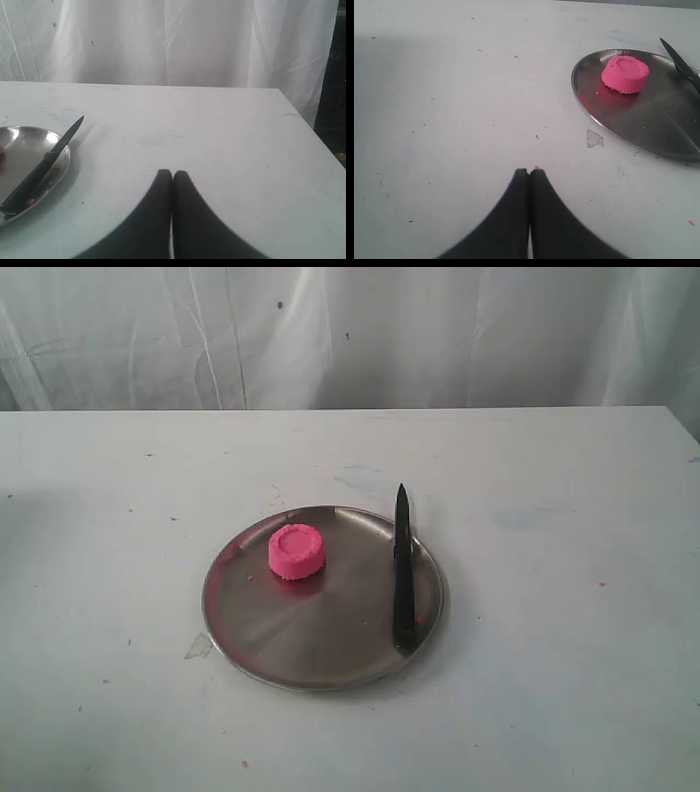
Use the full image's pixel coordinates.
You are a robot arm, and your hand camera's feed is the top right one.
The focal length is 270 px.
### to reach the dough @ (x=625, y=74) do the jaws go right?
Yes

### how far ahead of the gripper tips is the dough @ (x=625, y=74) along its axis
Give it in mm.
295mm

